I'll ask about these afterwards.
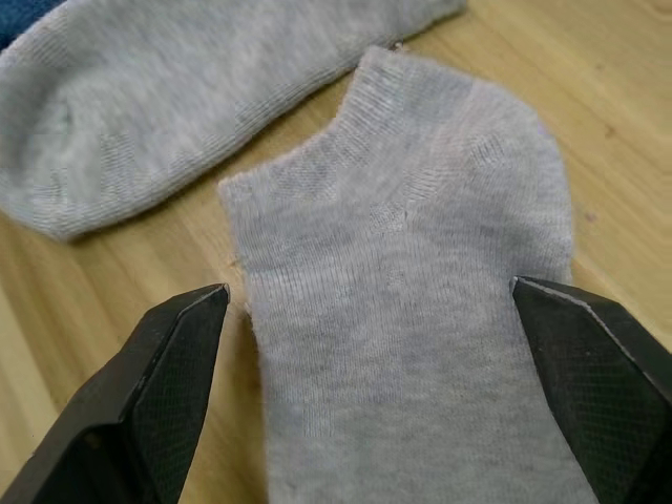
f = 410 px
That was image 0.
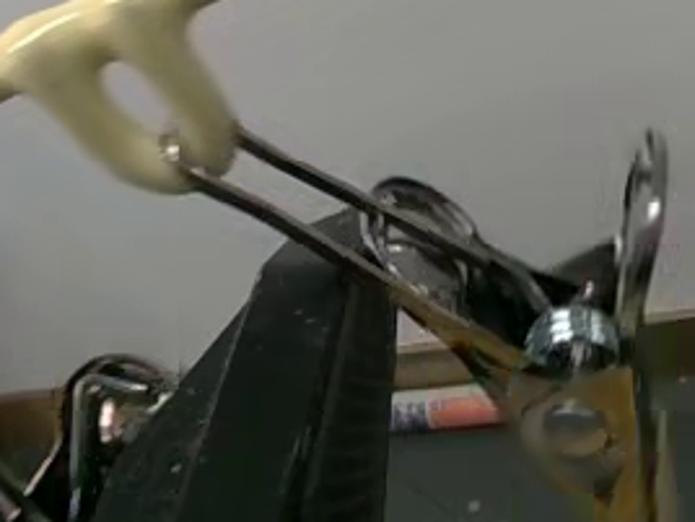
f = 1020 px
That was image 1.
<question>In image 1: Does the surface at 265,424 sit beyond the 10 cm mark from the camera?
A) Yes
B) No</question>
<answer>B</answer>
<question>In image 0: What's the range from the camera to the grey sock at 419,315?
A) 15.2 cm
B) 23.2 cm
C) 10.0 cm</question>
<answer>C</answer>
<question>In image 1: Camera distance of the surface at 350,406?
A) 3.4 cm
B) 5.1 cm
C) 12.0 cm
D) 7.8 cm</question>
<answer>D</answer>
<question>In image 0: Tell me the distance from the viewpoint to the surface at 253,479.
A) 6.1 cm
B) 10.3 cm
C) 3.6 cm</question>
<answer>B</answer>
